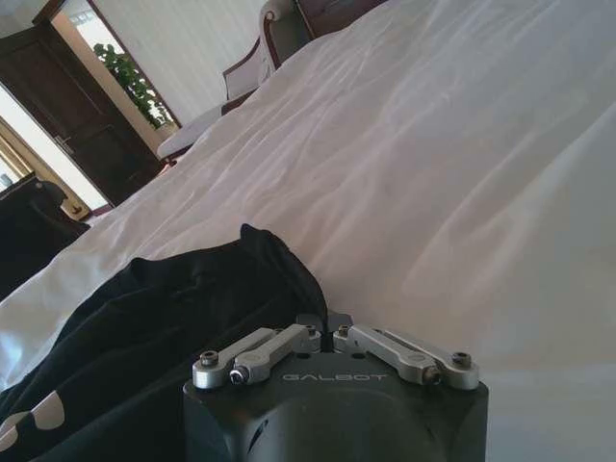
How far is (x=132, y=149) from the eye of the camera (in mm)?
4704

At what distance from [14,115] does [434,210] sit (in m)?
5.01

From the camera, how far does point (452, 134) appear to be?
311 millimetres

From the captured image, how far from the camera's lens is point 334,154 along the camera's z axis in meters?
0.40

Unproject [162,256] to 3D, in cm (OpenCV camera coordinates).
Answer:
(-15.9, 2.6, 42.4)

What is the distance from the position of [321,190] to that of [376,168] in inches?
2.12

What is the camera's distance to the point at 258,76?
3364 millimetres

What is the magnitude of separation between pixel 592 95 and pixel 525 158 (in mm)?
77

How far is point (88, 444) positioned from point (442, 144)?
303 millimetres

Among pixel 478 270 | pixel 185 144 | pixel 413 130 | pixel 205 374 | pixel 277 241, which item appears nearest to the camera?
pixel 205 374

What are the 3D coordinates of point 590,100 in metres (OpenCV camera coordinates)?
(0.199, -0.093, 0.260)

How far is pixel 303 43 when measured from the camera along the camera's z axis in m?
2.96

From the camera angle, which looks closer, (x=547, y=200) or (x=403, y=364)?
(x=403, y=364)

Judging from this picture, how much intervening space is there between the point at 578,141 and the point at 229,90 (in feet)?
12.69

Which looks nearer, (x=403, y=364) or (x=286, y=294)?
(x=403, y=364)

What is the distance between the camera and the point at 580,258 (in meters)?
0.17

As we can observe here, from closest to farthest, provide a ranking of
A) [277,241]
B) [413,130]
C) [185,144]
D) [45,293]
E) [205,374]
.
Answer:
[205,374], [277,241], [413,130], [45,293], [185,144]

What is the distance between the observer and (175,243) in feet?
1.44

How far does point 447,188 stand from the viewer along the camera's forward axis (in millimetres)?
260

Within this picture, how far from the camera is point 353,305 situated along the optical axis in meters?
0.22

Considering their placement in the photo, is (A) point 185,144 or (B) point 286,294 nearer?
(B) point 286,294

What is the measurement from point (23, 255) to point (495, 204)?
3357 millimetres

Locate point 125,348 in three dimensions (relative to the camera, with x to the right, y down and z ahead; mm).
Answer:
(-119, 77, 251)
